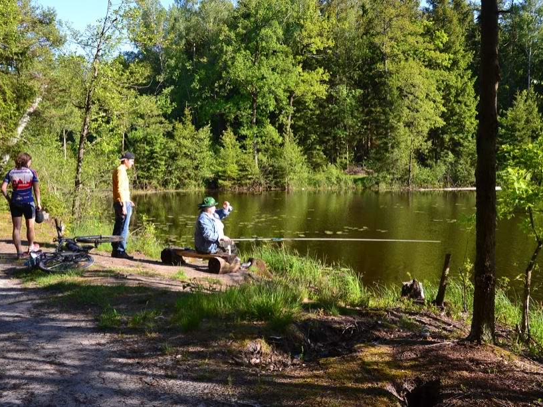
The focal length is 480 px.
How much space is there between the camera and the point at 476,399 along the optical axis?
12.1 feet

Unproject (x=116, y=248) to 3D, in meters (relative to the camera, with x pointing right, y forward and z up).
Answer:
(-2.93, 9.05, -0.86)

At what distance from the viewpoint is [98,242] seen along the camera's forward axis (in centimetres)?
804

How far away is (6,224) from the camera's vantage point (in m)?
11.8

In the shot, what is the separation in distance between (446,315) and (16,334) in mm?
5369

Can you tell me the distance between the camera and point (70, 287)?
6458 mm

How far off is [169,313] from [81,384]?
67.7 inches

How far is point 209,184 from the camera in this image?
131ft

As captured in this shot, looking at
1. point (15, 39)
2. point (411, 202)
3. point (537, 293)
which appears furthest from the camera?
point (411, 202)

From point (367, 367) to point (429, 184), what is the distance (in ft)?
126

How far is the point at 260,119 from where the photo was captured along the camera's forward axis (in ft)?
147

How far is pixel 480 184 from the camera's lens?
4.56 meters

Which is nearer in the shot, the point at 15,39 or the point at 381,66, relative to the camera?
the point at 15,39

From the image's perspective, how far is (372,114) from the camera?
4603cm

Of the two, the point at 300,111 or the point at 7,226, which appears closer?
the point at 7,226

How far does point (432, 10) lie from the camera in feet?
180

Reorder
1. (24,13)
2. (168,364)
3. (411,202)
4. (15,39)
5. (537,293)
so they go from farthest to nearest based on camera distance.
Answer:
(411,202) → (24,13) → (15,39) → (537,293) → (168,364)

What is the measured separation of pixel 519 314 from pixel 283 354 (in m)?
5.03

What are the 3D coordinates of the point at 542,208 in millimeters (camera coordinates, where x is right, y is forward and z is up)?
(3480, 6306, -68)

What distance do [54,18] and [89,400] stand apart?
24.7 m

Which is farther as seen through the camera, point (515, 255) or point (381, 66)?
point (381, 66)

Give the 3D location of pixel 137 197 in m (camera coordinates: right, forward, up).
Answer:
(-9.39, 33.47, 0.42)

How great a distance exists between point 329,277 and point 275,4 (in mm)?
38699
